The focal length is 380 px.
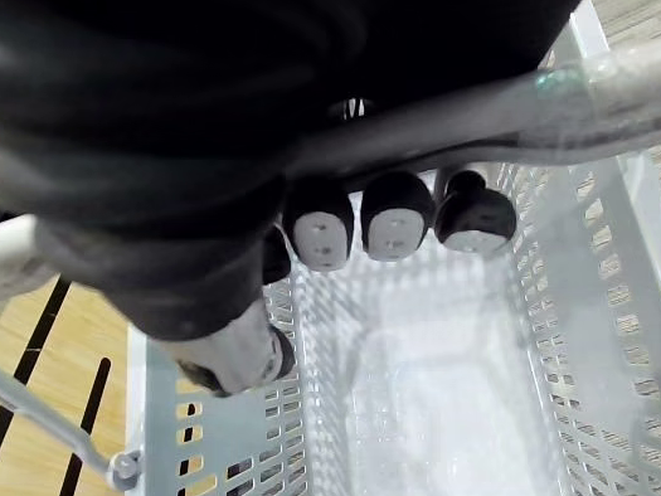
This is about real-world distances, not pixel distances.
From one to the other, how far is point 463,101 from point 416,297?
0.973 feet

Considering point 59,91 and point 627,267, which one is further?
point 627,267

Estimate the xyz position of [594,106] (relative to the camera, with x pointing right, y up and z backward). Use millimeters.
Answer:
(45, 24, -68)

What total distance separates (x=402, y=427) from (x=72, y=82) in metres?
0.345

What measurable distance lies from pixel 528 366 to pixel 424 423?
9.7 cm

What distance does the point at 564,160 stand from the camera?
78mm

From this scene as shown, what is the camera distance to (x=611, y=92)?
6.7cm

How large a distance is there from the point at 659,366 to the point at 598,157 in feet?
0.319

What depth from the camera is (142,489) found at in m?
0.166

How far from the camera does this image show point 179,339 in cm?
6.7

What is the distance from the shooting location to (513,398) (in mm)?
307

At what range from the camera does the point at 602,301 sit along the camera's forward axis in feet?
0.543

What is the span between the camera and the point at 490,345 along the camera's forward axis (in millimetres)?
325

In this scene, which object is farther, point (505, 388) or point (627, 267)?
point (505, 388)

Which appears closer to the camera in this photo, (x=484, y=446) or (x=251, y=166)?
(x=251, y=166)

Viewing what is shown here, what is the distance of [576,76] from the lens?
0.224ft

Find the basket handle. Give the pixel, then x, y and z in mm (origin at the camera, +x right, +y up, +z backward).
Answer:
(630, 86), at (49, 26, -66)

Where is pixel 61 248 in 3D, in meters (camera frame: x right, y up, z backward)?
(-0.039, 0.000, -0.054)
